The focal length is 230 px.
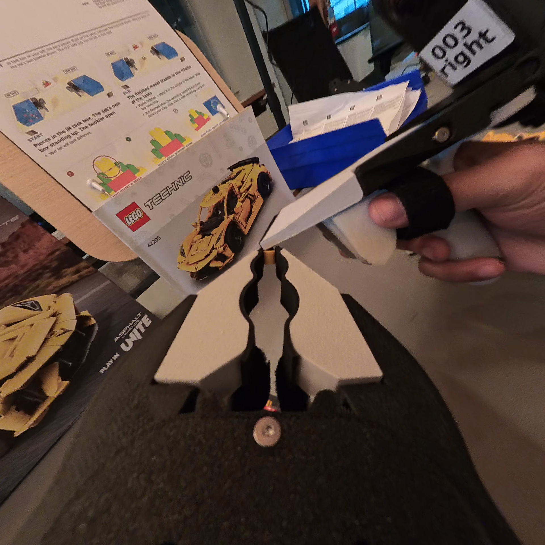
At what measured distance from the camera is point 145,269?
221.5cm

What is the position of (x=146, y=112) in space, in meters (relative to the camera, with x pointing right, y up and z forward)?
(-0.181, 0.230, 0.329)

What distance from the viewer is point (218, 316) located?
8.4 centimetres

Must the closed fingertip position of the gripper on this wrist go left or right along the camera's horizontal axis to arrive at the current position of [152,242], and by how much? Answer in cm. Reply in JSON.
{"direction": "left", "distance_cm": 14.8}

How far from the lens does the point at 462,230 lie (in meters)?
0.140

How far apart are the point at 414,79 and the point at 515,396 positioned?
1.765 feet

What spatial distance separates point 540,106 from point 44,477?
0.549 metres

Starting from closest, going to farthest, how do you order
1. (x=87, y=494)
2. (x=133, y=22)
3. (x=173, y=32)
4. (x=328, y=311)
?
(x=87, y=494)
(x=328, y=311)
(x=133, y=22)
(x=173, y=32)

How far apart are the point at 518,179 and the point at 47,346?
17.66 inches

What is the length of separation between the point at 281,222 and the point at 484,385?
0.180 meters

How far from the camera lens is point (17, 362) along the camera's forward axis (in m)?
0.264

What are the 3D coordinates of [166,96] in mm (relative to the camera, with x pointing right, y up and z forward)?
(-160, 264, 344)

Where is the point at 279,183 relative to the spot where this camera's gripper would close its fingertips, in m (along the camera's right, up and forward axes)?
(0.013, 0.146, 0.259)

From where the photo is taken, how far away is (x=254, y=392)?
0.717 feet

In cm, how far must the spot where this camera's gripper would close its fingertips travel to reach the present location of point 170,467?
12.2

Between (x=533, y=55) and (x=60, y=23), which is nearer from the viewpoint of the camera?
(x=533, y=55)

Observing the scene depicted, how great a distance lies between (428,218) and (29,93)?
44.0 centimetres

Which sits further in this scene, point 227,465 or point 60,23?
point 60,23

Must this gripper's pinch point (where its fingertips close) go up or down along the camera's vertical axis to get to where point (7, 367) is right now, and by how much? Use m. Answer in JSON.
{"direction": "down", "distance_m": 0.121}

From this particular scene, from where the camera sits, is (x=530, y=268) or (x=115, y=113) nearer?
(x=530, y=268)

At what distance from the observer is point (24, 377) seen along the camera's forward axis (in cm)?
26.8

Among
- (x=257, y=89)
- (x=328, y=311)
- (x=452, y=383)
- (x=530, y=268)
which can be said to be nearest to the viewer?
(x=328, y=311)

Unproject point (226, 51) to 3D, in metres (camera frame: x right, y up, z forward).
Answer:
(-0.720, 3.429, 3.548)

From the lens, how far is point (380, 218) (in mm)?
125

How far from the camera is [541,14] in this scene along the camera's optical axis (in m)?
0.110

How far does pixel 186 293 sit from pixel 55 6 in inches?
15.98

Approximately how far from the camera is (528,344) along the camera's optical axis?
16.4 cm
